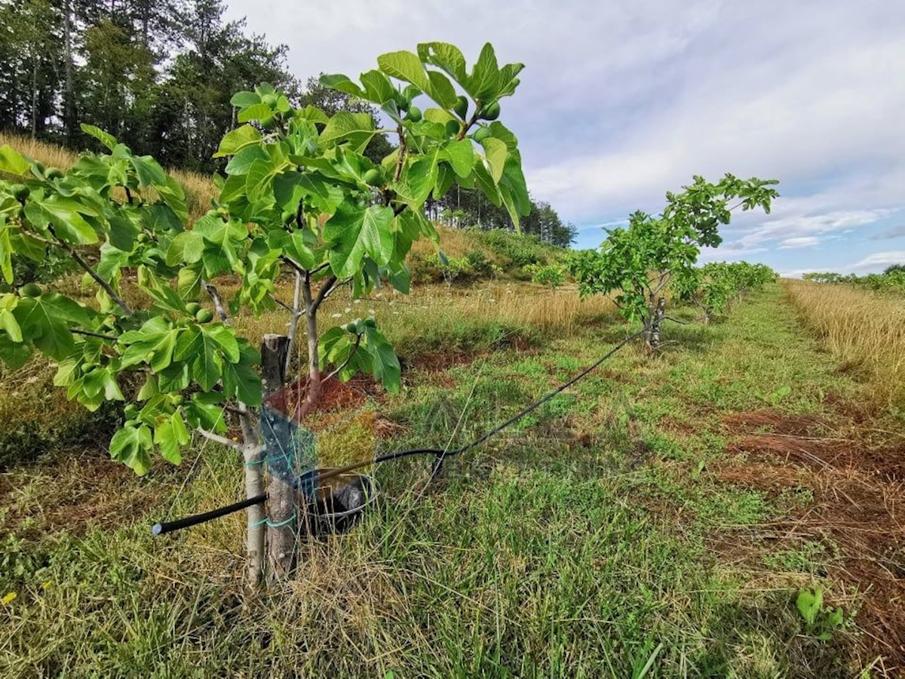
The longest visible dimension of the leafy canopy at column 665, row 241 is 2.00 metres.
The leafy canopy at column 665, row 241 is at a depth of 4.45 metres.
